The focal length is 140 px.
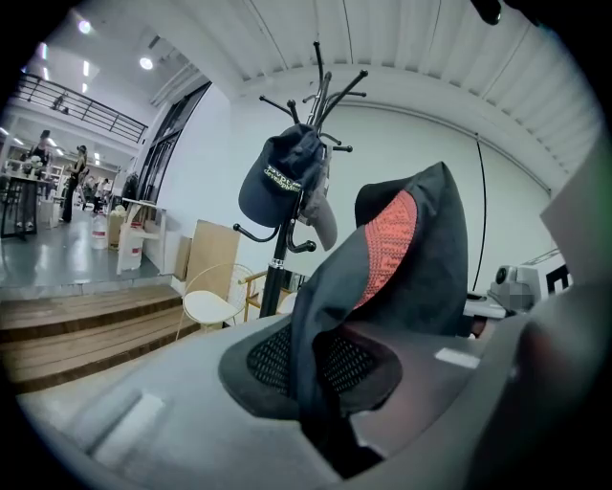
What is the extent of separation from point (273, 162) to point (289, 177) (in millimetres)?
51

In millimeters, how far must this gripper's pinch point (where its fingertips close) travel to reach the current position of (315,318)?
35

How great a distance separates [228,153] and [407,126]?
1874 mm

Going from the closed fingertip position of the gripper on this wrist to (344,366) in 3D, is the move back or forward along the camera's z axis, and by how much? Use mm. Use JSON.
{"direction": "back", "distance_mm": 41}

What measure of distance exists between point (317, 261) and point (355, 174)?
81.8cm

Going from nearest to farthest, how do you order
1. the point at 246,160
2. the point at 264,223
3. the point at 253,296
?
the point at 264,223 < the point at 253,296 < the point at 246,160

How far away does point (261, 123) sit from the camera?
1.225 metres

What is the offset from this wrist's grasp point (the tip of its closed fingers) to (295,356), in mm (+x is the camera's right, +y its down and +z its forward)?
(-14, 18, -33)

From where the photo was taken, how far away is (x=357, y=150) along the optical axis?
114.6 centimetres

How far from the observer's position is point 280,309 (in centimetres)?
74.8

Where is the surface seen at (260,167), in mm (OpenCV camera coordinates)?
(-93, -155, 268)

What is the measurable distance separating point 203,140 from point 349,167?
1.972m

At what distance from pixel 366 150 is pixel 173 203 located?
2.418 metres

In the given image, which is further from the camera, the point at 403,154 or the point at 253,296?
the point at 403,154

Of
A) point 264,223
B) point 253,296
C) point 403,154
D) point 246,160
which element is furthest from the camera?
point 246,160

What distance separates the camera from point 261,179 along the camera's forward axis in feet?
0.893

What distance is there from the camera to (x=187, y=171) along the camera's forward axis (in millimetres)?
1502

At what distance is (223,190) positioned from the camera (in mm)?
1275

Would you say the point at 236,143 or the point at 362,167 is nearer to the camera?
the point at 362,167

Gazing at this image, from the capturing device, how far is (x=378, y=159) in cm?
109.0

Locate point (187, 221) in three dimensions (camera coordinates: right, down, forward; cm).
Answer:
(-136.4, -24.7, 138.9)

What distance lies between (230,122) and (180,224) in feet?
4.604

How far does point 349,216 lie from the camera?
3.744 feet

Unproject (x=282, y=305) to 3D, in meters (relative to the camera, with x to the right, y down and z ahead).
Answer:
(-0.134, 0.361, 0.783)

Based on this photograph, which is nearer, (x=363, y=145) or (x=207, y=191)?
(x=363, y=145)

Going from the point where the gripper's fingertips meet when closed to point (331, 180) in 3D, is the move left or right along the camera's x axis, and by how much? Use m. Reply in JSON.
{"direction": "right", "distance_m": 0.214}

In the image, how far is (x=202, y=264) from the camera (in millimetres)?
1263
